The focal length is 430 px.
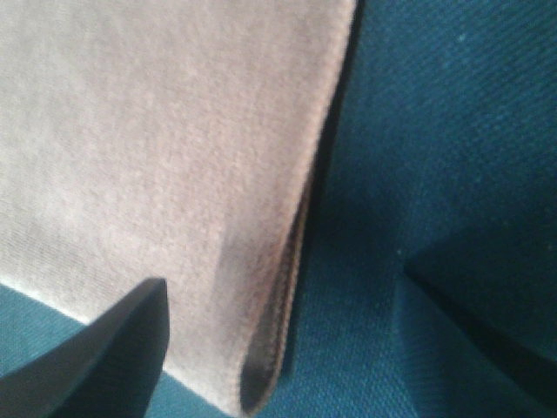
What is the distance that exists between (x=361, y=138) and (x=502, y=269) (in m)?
0.049

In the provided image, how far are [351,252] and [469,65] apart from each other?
2.29 inches

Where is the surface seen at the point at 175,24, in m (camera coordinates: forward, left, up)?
(0.140, 0.033, 0.054)

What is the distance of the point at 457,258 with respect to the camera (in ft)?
0.377

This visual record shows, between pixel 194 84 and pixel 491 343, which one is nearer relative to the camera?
pixel 491 343

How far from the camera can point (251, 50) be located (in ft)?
0.424

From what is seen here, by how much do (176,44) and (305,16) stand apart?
0.045m

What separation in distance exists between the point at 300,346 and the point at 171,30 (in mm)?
110

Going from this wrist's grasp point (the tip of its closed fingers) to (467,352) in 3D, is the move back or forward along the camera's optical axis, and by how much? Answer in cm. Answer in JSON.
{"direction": "back", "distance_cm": 4.0}

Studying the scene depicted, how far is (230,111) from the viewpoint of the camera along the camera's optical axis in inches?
5.33

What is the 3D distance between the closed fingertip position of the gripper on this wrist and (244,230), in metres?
0.029

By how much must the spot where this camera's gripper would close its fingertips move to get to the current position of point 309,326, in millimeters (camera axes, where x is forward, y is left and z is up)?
(18, -10, -11)

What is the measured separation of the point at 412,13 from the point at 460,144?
0.035 m

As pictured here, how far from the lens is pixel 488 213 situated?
0.110 m

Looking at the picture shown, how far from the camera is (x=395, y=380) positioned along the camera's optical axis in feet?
0.424

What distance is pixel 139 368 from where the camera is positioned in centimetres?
9.6

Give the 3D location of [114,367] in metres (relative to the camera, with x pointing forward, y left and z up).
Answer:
(0.083, 0.031, -0.033)

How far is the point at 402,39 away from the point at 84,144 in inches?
4.67

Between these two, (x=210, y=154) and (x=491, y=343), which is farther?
(x=210, y=154)

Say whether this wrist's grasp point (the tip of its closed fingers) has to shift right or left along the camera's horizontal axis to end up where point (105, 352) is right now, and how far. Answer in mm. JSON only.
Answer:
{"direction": "left", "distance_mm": 32}

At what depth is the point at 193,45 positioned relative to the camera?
0.453 feet

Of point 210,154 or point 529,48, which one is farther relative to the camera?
point 210,154

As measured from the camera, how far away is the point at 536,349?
0.110 meters

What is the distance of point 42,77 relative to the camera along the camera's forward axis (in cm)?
17.0

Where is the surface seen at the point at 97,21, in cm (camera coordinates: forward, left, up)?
(15.4, 6.3, 6.0)
